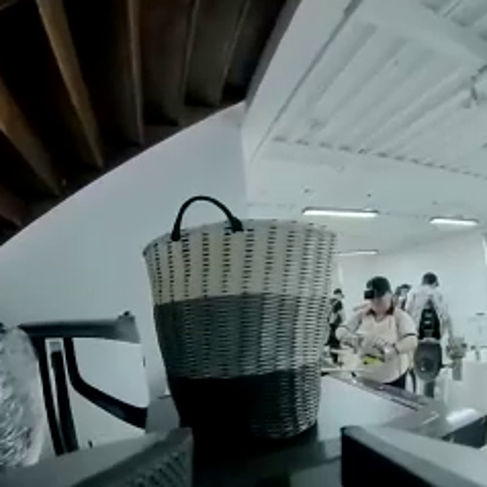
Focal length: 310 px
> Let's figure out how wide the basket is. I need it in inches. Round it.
14
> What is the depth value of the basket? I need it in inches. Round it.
22
